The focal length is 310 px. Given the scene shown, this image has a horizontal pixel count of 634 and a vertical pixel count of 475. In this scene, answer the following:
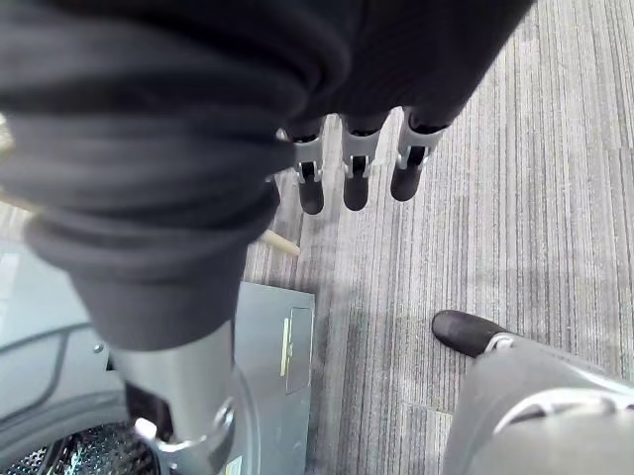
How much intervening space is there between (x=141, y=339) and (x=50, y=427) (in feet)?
0.751

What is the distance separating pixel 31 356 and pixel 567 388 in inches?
11.39

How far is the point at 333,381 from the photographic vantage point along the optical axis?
56.1 centimetres

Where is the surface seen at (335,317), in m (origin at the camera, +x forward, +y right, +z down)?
(0.588, 0.062, 0.122)

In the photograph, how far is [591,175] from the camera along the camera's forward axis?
48.6cm

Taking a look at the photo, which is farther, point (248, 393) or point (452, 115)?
point (248, 393)

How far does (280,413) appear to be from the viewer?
481 millimetres

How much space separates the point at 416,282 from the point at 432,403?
19.4 centimetres

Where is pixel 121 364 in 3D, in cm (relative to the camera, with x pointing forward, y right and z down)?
(6.9, -4.0, 2.5)

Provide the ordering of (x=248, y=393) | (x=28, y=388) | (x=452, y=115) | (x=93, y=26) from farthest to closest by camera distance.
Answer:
1. (x=248, y=393)
2. (x=28, y=388)
3. (x=452, y=115)
4. (x=93, y=26)

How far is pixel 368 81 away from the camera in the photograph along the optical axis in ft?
0.223

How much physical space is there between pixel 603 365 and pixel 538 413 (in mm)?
472

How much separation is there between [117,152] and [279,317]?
0.465 m

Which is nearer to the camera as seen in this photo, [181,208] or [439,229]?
[181,208]

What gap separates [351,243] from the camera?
2.008 feet

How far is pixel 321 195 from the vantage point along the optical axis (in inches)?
6.91

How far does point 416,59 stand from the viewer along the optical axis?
63 millimetres

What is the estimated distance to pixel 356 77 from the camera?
0.066 metres

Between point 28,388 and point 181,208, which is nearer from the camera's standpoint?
point 181,208

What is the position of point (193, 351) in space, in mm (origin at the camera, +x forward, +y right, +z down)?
(69, -24, 22)

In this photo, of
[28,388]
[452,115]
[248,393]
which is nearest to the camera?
[452,115]

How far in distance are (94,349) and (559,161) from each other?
0.670m

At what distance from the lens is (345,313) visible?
58.3 centimetres
